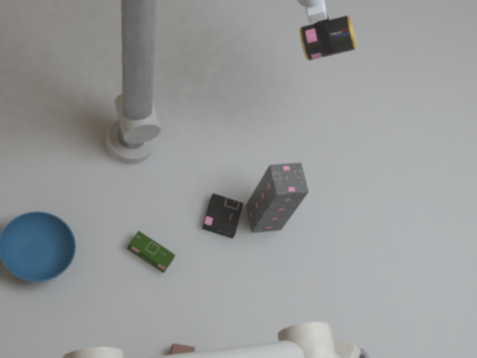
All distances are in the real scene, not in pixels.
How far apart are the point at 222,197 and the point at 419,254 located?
505mm

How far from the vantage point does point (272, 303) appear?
1982mm

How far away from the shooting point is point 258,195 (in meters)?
1.98

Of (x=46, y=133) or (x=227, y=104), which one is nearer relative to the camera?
(x=46, y=133)

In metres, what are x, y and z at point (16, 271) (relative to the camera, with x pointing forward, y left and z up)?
(1.851, 0.466, -0.193)

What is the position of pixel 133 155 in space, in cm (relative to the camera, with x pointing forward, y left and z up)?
(202.4, 24.0, 5.4)

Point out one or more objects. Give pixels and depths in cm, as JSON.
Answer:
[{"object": "box", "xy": [222, 215], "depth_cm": 202.0}]

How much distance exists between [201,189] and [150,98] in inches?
11.92

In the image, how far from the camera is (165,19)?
7.420ft

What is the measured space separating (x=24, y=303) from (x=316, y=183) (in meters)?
0.75

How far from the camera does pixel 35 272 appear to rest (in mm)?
1875

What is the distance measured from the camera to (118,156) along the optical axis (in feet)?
6.65

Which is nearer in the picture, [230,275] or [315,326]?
[315,326]

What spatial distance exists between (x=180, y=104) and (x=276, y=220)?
1.279ft

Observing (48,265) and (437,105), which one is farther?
(437,105)

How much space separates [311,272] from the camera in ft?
6.70

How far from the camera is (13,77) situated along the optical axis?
2.08 metres

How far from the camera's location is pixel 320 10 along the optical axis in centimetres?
172.6
